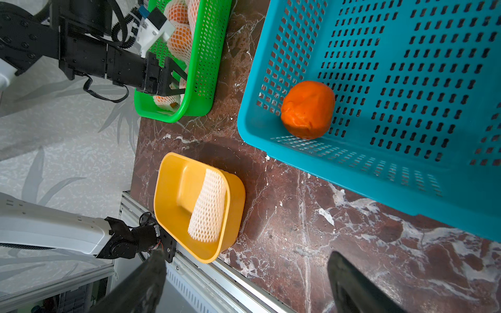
1. Would the blue basket located at (x=406, y=60) be left of centre in a horizontally flipped copy of this image?
yes
2. Which side of the photo is the blue basket located at (x=406, y=60) not on, right or left?
left
